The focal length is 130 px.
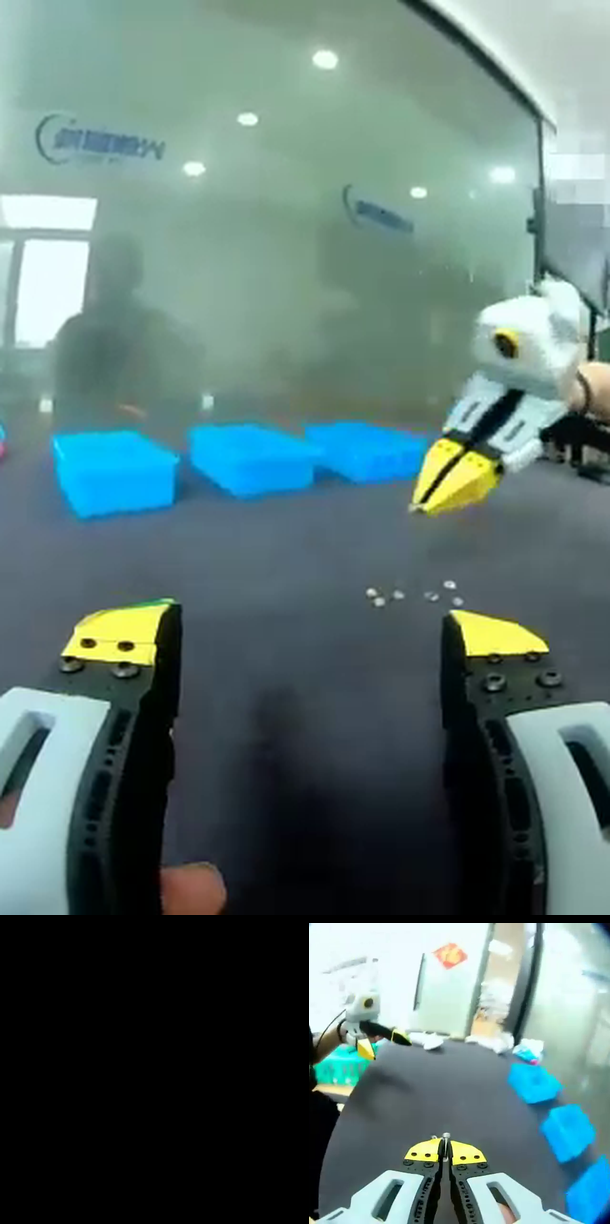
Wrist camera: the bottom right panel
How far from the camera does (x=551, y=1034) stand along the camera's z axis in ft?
1.680

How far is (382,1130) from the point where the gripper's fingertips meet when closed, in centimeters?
13.1

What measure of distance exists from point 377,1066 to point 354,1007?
0.558 feet

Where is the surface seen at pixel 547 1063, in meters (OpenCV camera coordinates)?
(0.434, -0.050, 0.549)

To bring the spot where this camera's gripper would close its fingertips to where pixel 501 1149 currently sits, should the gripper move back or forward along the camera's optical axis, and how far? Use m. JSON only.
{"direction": "forward", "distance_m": 0.065}

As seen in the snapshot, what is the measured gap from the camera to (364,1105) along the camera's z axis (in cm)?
19.6

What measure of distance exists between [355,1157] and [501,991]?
67.46 inches

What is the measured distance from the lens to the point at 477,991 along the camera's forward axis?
55.74 inches

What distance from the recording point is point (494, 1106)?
0.281 m

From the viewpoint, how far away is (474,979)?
132.4cm

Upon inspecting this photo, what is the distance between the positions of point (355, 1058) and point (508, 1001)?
180.7 centimetres

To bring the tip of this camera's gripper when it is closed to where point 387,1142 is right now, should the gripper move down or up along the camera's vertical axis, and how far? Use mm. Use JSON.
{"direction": "down", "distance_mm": 43}

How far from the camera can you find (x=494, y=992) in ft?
4.420

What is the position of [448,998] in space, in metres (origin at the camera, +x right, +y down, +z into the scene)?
(-0.115, -0.923, 1.447)

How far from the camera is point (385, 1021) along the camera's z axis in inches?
60.09

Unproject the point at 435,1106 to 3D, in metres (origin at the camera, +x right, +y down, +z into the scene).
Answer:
(-0.045, 0.063, 0.244)

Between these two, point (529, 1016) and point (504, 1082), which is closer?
point (504, 1082)

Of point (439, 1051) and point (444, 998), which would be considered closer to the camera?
point (439, 1051)

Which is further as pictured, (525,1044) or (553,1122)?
(525,1044)

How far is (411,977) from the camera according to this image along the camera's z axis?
4.068ft

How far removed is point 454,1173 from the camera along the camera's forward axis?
0.194ft

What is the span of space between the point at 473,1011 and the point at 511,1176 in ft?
5.577

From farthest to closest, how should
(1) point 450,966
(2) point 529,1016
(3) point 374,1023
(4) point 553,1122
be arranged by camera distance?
1. (1) point 450,966
2. (2) point 529,1016
3. (3) point 374,1023
4. (4) point 553,1122

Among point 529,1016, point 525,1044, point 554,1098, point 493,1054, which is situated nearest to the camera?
point 554,1098

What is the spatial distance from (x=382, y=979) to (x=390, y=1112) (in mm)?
1830

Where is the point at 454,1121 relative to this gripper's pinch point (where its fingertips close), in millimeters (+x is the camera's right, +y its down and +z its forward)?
(-7, 25, 98)

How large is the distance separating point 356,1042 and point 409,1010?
5.174 ft
